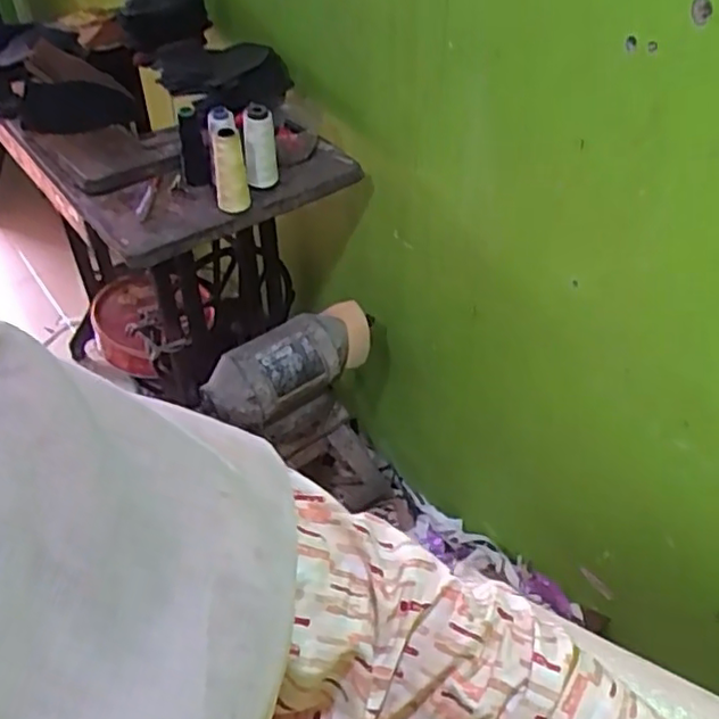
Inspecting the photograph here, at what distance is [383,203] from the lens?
121.1 centimetres

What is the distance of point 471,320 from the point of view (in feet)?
3.929

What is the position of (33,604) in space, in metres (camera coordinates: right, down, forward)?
(-0.094, 0.071, 0.209)

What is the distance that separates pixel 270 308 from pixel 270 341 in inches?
12.59

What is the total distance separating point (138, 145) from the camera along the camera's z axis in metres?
1.130

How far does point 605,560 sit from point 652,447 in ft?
0.791

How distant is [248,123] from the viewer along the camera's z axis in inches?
40.42

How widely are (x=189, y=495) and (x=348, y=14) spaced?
0.991 m

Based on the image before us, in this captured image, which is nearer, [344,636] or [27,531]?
[27,531]

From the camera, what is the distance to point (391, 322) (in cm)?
136.8

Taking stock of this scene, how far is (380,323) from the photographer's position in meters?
1.393

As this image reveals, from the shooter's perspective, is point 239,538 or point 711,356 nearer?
point 239,538

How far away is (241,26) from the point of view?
1.351 metres

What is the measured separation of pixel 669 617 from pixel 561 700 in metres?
0.827

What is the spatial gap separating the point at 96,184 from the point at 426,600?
3.082 ft

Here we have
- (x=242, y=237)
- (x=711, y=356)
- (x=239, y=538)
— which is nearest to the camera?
(x=239, y=538)

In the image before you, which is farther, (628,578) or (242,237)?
(242,237)

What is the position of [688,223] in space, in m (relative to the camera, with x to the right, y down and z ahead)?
(0.364, -0.150, 0.800)

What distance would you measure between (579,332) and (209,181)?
0.591 metres

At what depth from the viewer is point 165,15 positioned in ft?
4.436

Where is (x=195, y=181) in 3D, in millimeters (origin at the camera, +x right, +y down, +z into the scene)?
(-251, -272, 1107)

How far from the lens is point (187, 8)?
1.407m

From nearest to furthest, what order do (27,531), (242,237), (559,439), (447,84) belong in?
(27,531), (447,84), (559,439), (242,237)
